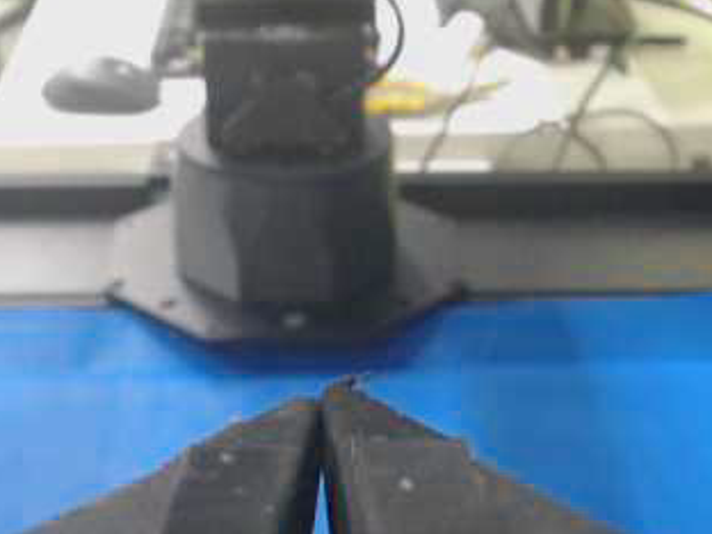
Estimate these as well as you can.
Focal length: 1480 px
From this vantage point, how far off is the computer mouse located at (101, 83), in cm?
125.7 cm, roughly.

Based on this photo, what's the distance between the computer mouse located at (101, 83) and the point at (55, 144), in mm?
My estimate is 112 mm.

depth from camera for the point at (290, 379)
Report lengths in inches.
The point at (290, 379) sits about 29.5 in away.

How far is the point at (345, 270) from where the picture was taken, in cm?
I'd say 78.5 cm.

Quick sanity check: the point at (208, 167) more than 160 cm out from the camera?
Nope

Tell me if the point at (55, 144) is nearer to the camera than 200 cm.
Yep

